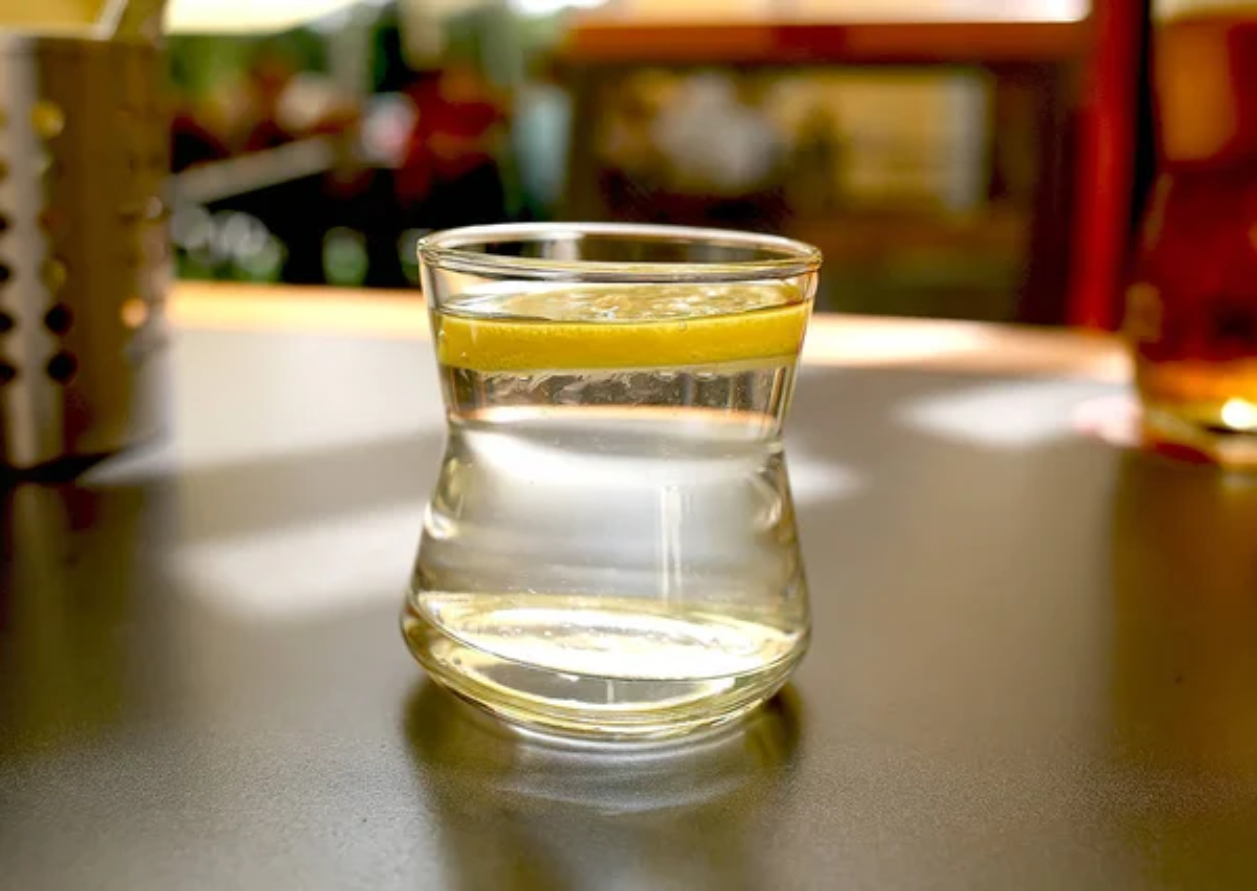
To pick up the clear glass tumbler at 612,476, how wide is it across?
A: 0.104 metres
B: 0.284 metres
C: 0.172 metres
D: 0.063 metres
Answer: D
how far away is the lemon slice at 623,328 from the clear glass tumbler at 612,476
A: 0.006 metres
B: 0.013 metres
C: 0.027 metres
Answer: C
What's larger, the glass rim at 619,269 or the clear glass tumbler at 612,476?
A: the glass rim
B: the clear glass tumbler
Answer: B
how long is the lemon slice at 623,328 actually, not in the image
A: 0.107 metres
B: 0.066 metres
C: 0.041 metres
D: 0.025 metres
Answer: B
